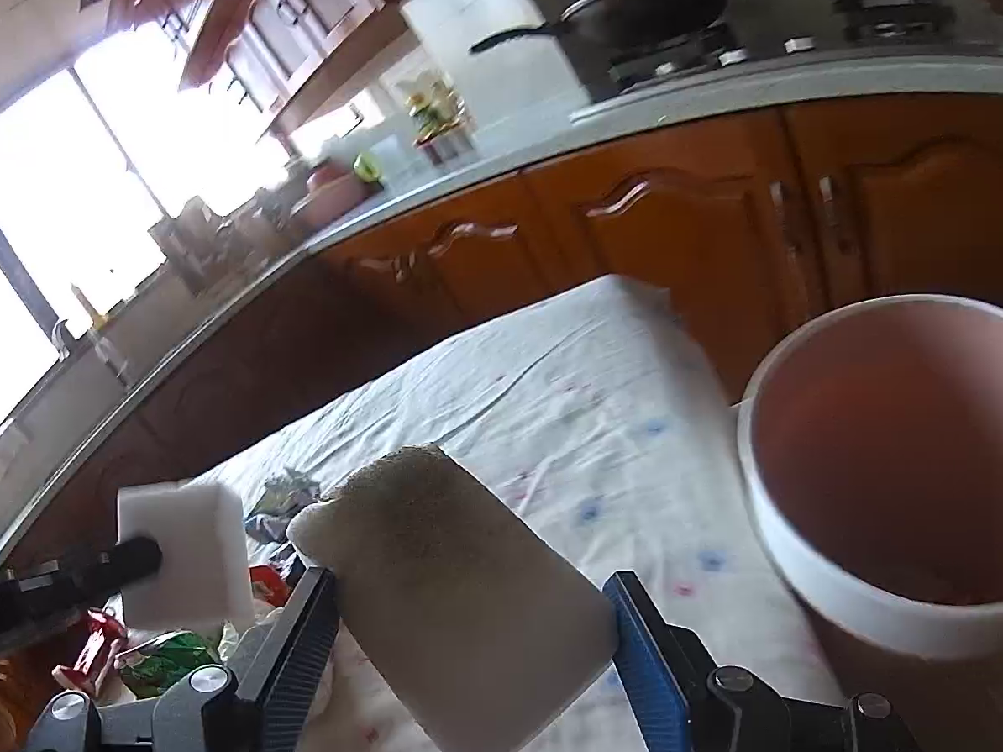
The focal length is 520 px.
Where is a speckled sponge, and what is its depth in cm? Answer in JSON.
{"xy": [486, 634], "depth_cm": 10.6}
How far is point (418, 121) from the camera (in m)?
1.39
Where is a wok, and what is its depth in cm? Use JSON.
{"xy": [603, 16], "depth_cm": 61.6}
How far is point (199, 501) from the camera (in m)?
0.19
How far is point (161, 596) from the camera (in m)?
0.17
